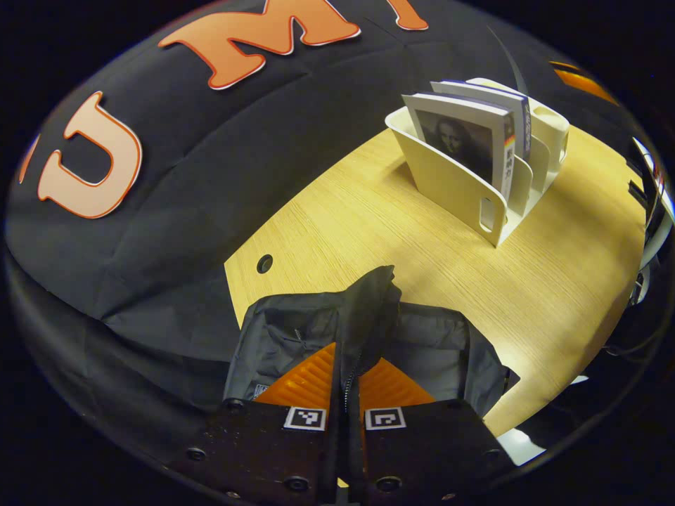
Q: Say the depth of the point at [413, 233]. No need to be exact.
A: 40 cm.
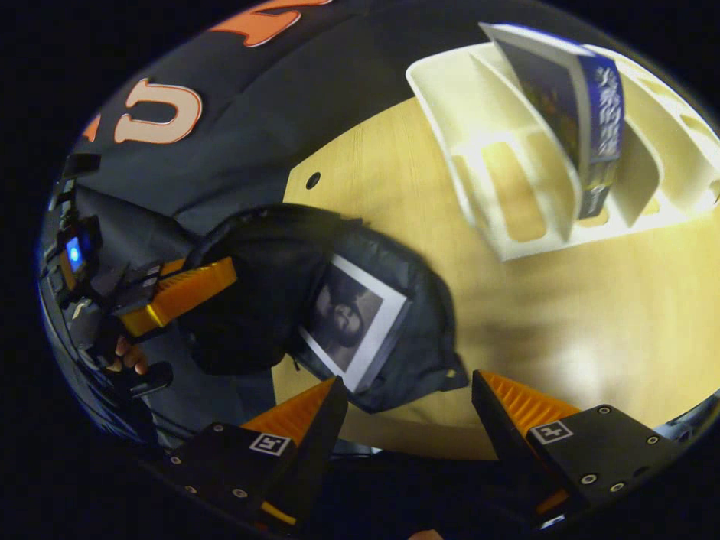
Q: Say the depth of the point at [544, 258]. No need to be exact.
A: 22 cm.
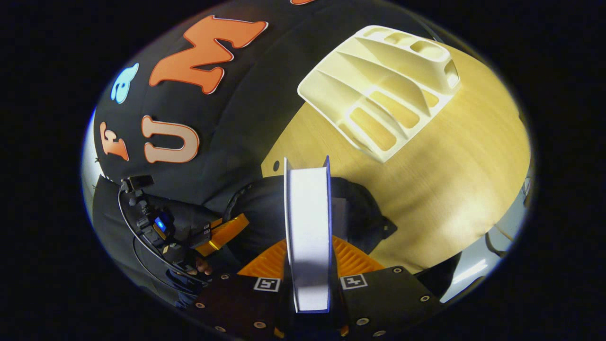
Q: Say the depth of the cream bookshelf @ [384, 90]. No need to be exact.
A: 32 cm.
